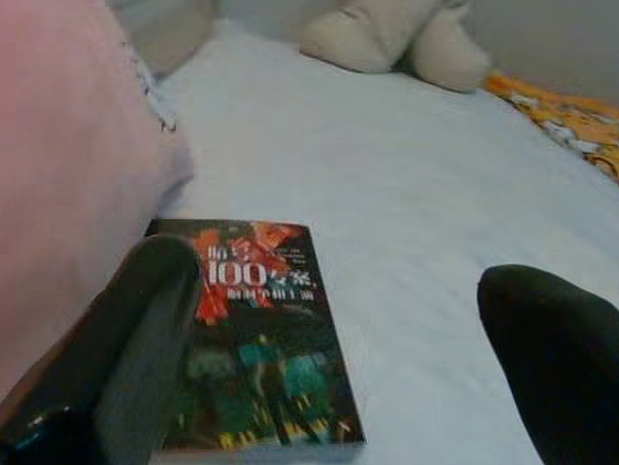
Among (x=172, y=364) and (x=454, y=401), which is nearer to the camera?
(x=172, y=364)

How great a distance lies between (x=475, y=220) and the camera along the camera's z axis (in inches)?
21.00

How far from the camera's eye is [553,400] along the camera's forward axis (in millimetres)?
76

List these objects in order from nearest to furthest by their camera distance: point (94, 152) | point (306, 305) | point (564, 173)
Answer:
point (94, 152), point (306, 305), point (564, 173)

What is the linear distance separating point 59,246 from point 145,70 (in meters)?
0.180

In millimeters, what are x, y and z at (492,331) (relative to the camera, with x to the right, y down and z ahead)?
(40, 22, 98)

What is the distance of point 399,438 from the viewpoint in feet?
0.854

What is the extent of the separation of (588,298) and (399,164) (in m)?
0.557

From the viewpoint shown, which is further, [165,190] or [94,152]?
[165,190]

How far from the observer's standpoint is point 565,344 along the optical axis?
0.241 feet

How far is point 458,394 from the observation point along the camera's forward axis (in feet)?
0.983

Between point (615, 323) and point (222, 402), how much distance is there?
208 millimetres

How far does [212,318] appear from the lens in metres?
0.286

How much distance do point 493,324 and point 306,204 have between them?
36.9cm

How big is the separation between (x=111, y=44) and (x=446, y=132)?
0.664m

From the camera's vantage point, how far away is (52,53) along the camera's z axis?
0.206 m

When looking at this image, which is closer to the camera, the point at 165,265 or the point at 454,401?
the point at 165,265

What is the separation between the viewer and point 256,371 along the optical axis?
261 mm

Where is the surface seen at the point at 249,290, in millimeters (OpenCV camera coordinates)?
(-42, 41, 313)

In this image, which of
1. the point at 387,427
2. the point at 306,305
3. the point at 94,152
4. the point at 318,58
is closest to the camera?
the point at 94,152

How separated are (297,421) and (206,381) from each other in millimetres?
55

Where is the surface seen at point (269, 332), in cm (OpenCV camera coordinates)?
(-2.6, 6.4, 28.7)

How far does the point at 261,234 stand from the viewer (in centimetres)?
36.7
